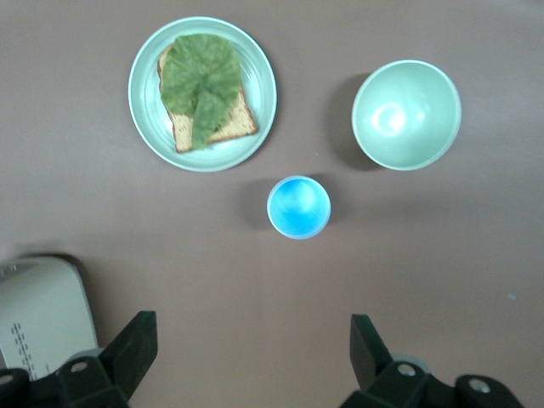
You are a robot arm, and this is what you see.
Please verify whether the lens is less than 300 mm from point <45, 258>. (Y/N)
N.

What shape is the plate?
The plate is round.

Compute the norm of the vector from point <251, 278> to the toaster at pixel <38, 310>. I need it in millimeters.
279 mm.

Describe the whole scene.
A plate holding a slice of bread topped with a green leaf sits on a plain greyish-brown surface, near an empty pale green bowl and a small blue cup. Part of a white object shows at the left edge, and two black gripper fingers reach in from the bottom.

The toaster at pixel <38, 310> or point <162, 364>, which one's closer?
The toaster at pixel <38, 310>.

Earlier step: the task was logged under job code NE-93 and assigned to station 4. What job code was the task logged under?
NE-93

I want to know how far point <14, 388> is from the camera. I need it in millimeters.
95 mm.

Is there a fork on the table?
No, there isn't.

